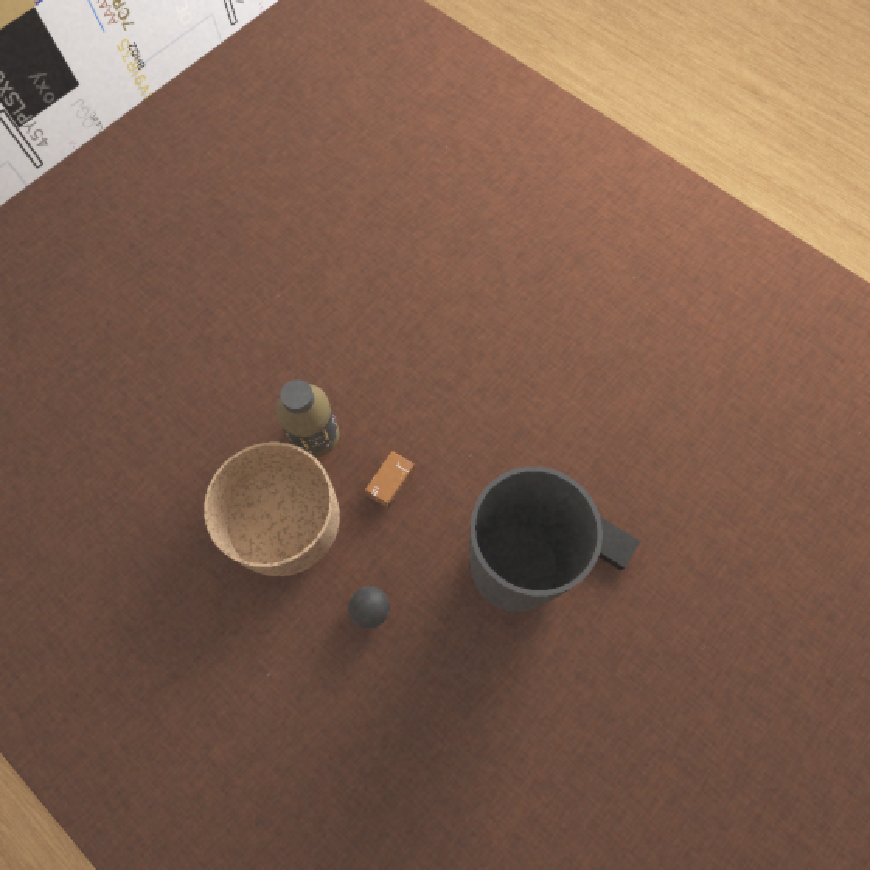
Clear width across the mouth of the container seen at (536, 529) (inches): 3.8
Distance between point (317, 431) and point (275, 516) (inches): 4.2
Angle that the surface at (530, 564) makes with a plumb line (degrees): 90
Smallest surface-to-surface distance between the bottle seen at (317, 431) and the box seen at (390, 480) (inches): 2.3
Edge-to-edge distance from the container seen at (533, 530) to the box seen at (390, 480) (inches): 3.7
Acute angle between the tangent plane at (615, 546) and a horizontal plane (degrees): 0
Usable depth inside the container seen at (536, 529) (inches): 6.2
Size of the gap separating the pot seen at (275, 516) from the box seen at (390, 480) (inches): 1.2
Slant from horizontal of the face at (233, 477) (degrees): 88
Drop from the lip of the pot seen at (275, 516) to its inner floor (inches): 2.5
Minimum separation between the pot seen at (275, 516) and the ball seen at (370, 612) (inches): 2.0
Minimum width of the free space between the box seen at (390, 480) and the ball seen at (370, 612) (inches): 3.3
